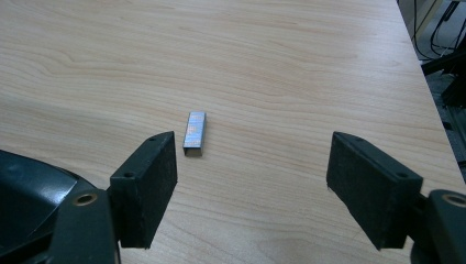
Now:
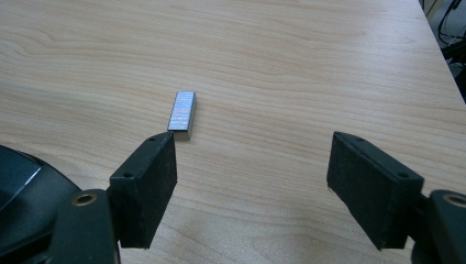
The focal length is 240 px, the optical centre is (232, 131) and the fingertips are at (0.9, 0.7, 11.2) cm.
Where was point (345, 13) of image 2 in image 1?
[339, 36]
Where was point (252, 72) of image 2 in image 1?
[255, 92]
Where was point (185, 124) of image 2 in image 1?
[198, 142]
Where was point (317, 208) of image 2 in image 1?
[312, 216]
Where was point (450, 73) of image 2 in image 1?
[430, 94]
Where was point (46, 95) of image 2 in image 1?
[71, 113]
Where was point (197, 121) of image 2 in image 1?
[207, 139]
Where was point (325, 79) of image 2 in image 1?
[321, 100]
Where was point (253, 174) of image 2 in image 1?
[258, 186]
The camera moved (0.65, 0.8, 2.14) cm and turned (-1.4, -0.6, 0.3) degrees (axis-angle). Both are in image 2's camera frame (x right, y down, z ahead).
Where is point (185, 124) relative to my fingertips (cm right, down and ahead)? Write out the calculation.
Match in image 1: (198, 142)
Lens distortion: small
With the camera's turn undone = (198, 142) rotated by (1.4, 0.6, -0.3) degrees = (201, 136)
Shift in x = 201 - 185 = 16 px
Pixels from centre = 201 - 232 = -31 px
Depth = (focal length × move right - pixels from centre × move ahead) / shift = (240 × 0.65 - (-31) × 2.14) / 16 = (156 - (-66.34)) / 16 = 222.34 / 16 = 13.9 cm
Right of the camera = (x - centre x) × depth / focal length = (185 - 232) × 13.9 / 240 = -2.7 cm
Down from the camera = (y - centre y) × depth / focal length = (124 - 131) × 13.9 / 240 = -0.4 cm
Offset = (right, down, depth) - fingertips = (-2.7, -0.4, 13.9) - (0.9, 0.7, 11.2) = (-3.6, -1.1, 2.7) cm
Between the fingers? no
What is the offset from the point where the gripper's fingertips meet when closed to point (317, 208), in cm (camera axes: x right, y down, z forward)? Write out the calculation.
Match in image 1: (312, 216)
Lens distortion: small
With the camera's turn undone = (312, 216) rotated by (1.4, 0.6, -0.3) degrees = (315, 209)
Shift in x = 315 - 317 = -2 px, too small to triangulate
Depth by eye ≈ 11.9 cm
Right of the camera = (x - centre x) × depth / focal length = (317 - 232) × 11.9 / 240 = 4.2 cm
Down from the camera = (y - centre y) × depth / focal length = (208 - 131) × 11.9 / 240 = 3.8 cm
Offset = (right, down, depth) - fingertips = (4.2, 3.8, 11.9) - (0.9, 0.7, 11.2) = (3.3, 3.1, 0.7) cm
Between the fingers? no
